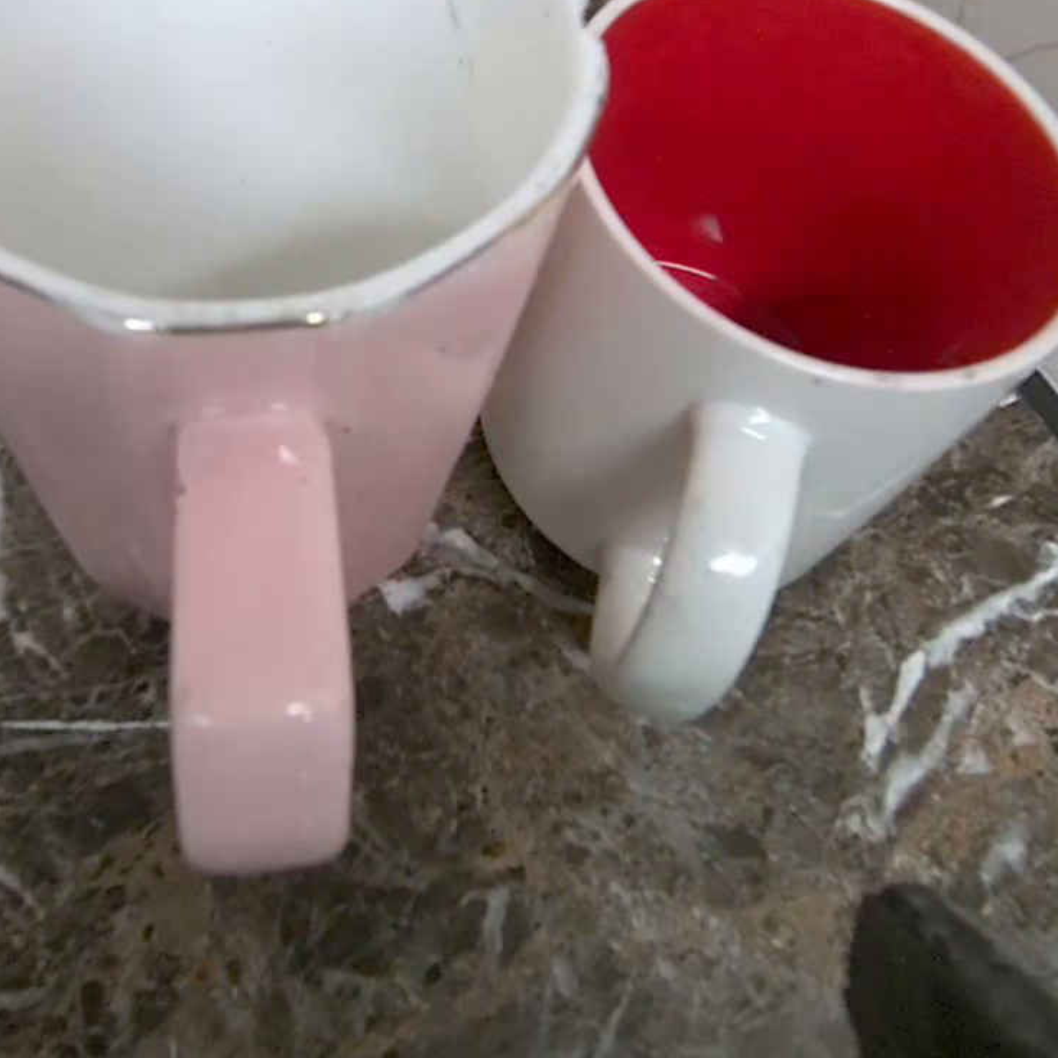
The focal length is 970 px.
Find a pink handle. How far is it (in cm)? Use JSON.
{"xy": [257, 708], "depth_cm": 7.9}
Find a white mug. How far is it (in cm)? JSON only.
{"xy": [826, 250], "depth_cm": 20.0}
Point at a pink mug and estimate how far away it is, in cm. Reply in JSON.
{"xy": [208, 52], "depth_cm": 14.0}
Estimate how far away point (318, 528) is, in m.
0.088
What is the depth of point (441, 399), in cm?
10.9
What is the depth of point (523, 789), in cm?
17.5
